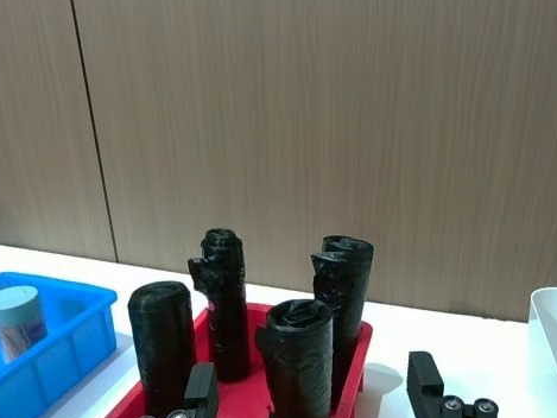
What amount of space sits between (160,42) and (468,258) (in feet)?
1.586

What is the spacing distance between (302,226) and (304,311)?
1.065 ft

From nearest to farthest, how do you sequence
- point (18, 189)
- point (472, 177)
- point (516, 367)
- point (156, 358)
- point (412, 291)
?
point (156, 358), point (516, 367), point (472, 177), point (412, 291), point (18, 189)

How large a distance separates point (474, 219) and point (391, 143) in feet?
0.444

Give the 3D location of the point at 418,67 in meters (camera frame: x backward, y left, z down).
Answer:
(-0.520, -0.157, -0.159)

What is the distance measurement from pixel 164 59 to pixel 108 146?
16.3 cm

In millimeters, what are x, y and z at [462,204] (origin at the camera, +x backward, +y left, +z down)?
(-550, -221, -5)

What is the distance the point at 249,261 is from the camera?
2.253 ft

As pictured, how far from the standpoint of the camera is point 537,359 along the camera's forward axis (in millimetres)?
373

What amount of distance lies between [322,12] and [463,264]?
34.8 centimetres

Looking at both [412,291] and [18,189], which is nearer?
[412,291]

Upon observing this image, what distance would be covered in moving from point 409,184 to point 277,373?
1.093 ft

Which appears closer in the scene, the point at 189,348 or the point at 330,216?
the point at 189,348

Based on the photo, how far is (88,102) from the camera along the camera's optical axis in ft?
2.281

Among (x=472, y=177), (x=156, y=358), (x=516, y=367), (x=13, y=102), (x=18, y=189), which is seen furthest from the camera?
(x=18, y=189)

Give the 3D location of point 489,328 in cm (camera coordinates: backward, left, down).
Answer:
(-56.2, -26.3, 14.9)

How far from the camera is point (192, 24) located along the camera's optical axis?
0.604 meters

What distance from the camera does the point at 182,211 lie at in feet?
2.294

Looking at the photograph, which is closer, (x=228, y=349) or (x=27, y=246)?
(x=228, y=349)

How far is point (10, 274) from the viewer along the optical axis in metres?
0.587

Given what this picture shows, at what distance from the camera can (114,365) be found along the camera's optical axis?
52.6 centimetres

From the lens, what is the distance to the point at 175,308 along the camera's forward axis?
342mm

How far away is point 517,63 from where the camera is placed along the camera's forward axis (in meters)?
0.482
